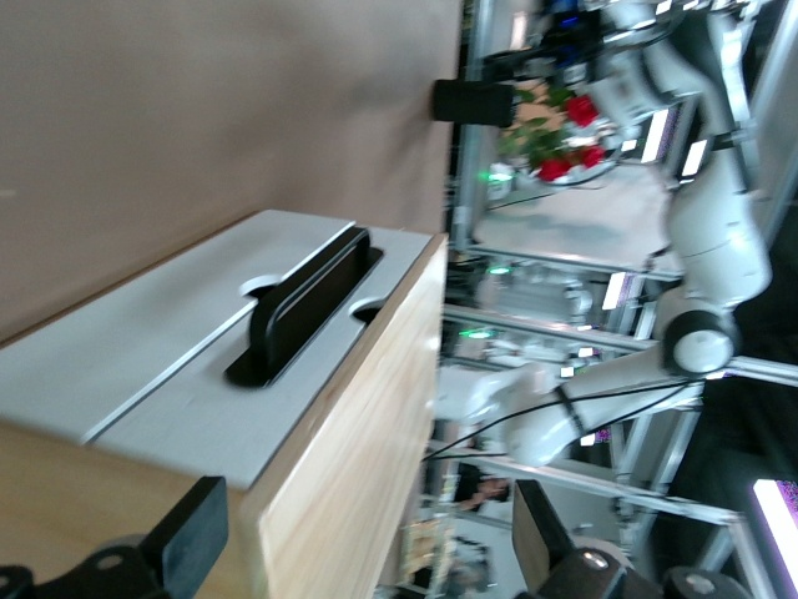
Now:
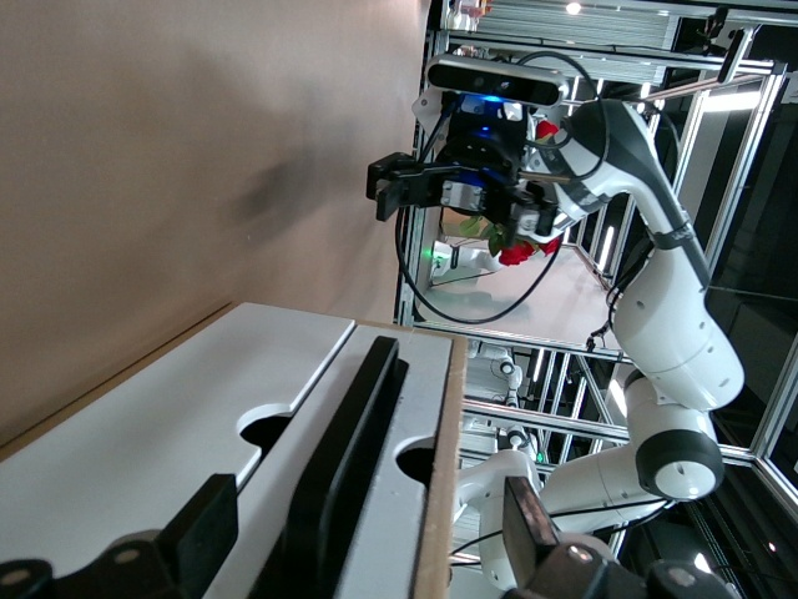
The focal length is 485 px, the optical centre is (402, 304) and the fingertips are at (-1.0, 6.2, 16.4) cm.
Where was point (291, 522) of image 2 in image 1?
[251, 328]
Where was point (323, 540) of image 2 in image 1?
[271, 340]
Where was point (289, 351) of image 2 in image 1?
[293, 242]
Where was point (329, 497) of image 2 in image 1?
[275, 312]
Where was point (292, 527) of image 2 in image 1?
[251, 330]
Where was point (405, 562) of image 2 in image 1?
[332, 365]
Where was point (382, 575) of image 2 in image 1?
[313, 368]
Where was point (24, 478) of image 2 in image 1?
[105, 311]
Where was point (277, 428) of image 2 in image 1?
[269, 289]
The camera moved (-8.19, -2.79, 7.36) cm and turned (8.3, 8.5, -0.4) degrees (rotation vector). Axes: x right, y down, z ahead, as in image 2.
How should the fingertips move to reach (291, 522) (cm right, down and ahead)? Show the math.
Match in image 1: (251, 328)
Lens distortion: small
Without the rotation = (251, 328) rotated by (-8.3, -8.5, 0.4) degrees = (163, 402)
Shift in x = 163 − 291 = -128 px
Pixels from centre = 163 − 402 = -239 px
Depth = (focal length × move right − pixels from centre × move ahead) ÷ shift = (485 × (-8.19) − (-239) × 7.36) ÷ (-128) = (-3972.15 − (-1759.04)) ÷ (-128) = -2213.11 ÷ (-128) = 17.3 cm
Right of the camera = (x − centre x) × depth ÷ focal length = (291 − 402) × 17.3 ÷ 485 = -4.0 cm
Down from the camera = (y − centre y) × depth ÷ focal length = (522 − 304) × 17.3 ÷ 485 = 7.8 cm
From the fingertips = (right, down, depth) − fingertips = (-4.0, 7.8, 17.3) − (-1.0, 6.2, 16.4) = (-3.0, 1.6, 0.9) cm
If I closed now, would that point be between the fingertips? maybe
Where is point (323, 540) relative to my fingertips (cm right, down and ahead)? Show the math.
Match in image 1: (271, 340)
Lens distortion: small
Without the rotation = (271, 340) rotated by (-8.3, -8.5, 0.4) degrees = (185, 415)
Shift in x = 185 − 323 = -138 px
Pixels from centre = 185 − 402 = -217 px
Depth = (focal length × move right − pixels from centre × move ahead) ÷ shift = (485 × (-8.19) − (-217) × 7.36) ÷ (-138) = (-3972.15 − (-1597.12)) ÷ (-138) = -2375.03 ÷ (-138) = 17.2 cm
Right of the camera = (x − centre x) × depth ÷ focal length = (323 − 402) × 17.2 ÷ 485 = -2.8 cm
Down from the camera = (y − centre y) × depth ÷ focal length = (540 − 304) × 17.2 ÷ 485 = 8.4 cm
From the fingertips = (right, down, depth) − fingertips = (-2.8, 8.4, 17.2) − (-1.0, 6.2, 16.4) = (-1.8, 2.2, 0.8) cm
If I closed now, would that point be between the fingertips? no
